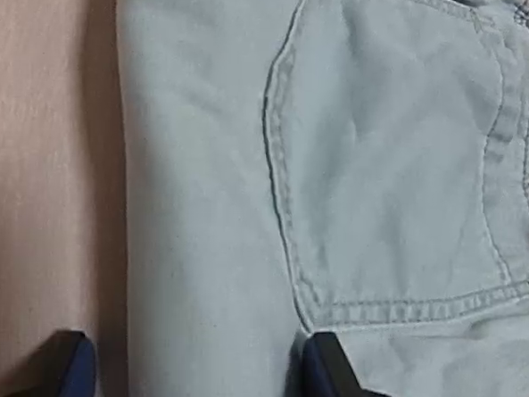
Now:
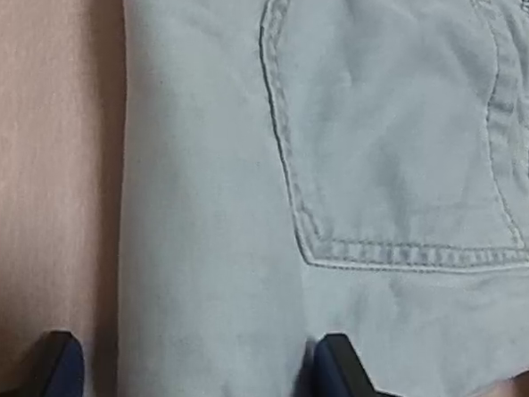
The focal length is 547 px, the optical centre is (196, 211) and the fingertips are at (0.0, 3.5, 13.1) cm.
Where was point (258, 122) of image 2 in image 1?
[258, 201]
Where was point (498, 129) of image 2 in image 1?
[494, 159]
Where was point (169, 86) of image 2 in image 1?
[171, 172]
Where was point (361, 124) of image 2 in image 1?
[367, 176]
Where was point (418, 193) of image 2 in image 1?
[418, 245]
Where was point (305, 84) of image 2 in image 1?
[308, 141]
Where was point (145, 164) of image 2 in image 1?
[148, 264]
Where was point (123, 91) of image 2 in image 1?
[122, 173]
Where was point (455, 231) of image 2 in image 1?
[447, 280]
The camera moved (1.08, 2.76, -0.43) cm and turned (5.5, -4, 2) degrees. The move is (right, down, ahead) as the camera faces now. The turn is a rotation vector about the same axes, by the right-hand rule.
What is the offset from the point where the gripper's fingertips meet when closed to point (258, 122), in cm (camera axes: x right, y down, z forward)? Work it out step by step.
In image 1: (258, 201)
Lens distortion: small
With the camera's turn undone = (258, 201) rotated by (-5.5, 4, -2) degrees = (298, 251)
Disparity in y = 251 - 122 = 129 px
Pixels from centre = 251 - 211 = 40 px
Depth = (focal length * move down - pixels from centre * move ahead) / disparity = (547 * 2.76 - 40 * (-0.43)) / 129 = (1509.72 - (-17.2)) / 129 = 1526.92 / 129 = 11.8 cm
Right of the camera = (x - centre x) * depth / focal length = (258 - 196) * 11.8 / 547 = 1.3 cm
Down from the camera = (y - centre y) * depth / focal length = (122 - 211) * 11.8 / 547 = -1.9 cm
From the fingertips = (right, down, depth) - fingertips = (1.3, -1.9, 11.8) - (0.0, 3.5, 13.1) = (1.3, -5.4, -1.3) cm
Is that point where the fingertips would close? no
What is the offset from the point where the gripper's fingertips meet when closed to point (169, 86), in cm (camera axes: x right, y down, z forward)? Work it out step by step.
In image 1: (171, 172)
Lens distortion: small
With the camera's turn undone = (171, 172) rotated by (-5.5, 4, -2) degrees = (209, 225)
Disparity in y = 225 - 86 = 139 px
Pixels from centre = 225 - 211 = 14 px
Depth = (focal length * move down - pixels from centre * move ahead) / disparity = (547 * 2.76 - 14 * (-0.43)) / 139 = (1509.72 - (-6.02)) / 139 = 1515.74 / 139 = 10.9 cm
Right of the camera = (x - centre x) * depth / focal length = (169 - 196) * 10.9 / 547 = -0.5 cm
Down from the camera = (y - centre y) * depth / focal length = (86 - 211) * 10.9 / 547 = -2.5 cm
From the fingertips = (right, down, depth) - fingertips = (-0.5, -2.5, 10.9) - (0.0, 3.5, 13.1) = (-0.5, -6.0, -2.2) cm
Is that point where the fingertips would close? no
